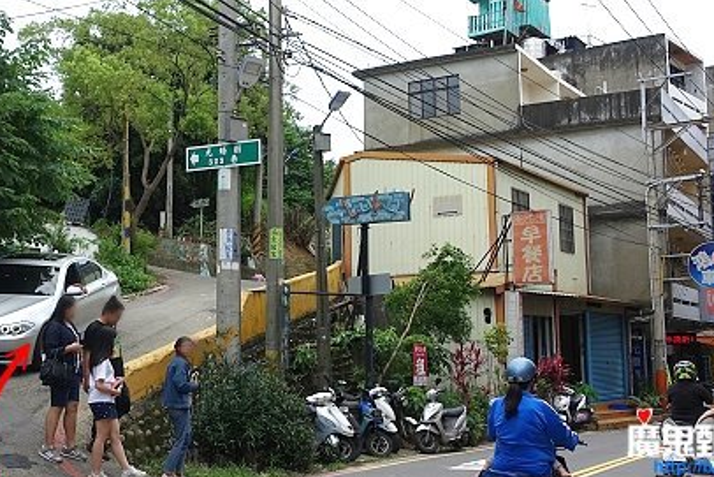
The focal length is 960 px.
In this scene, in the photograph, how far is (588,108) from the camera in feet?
114

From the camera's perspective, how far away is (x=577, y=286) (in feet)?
99.4

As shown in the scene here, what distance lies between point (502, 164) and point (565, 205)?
205 inches

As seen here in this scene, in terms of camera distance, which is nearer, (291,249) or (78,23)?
(78,23)

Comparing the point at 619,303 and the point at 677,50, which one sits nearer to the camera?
the point at 619,303

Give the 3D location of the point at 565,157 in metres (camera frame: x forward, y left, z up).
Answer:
(34.77, -7.33, 2.88)

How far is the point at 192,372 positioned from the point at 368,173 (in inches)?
581

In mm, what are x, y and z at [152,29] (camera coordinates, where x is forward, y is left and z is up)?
(33121, 7192, 7356)

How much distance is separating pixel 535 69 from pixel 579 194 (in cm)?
679

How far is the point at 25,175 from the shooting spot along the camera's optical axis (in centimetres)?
1489

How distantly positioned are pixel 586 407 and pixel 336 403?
9458 mm

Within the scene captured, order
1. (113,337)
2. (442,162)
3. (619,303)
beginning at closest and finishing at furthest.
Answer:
(113,337) < (442,162) < (619,303)

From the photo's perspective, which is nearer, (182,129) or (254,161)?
(254,161)

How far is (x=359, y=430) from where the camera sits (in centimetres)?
1529

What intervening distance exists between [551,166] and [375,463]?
21659 millimetres

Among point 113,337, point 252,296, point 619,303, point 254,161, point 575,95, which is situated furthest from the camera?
point 575,95

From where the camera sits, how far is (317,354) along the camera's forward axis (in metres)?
17.2

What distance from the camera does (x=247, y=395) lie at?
12.8m

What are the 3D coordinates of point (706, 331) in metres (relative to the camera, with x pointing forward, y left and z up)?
(37.29, -12.94, -3.45)

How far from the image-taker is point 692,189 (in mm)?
39074

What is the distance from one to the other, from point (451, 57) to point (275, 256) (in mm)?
23065

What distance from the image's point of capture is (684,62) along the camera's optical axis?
137ft

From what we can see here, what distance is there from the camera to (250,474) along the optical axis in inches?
483
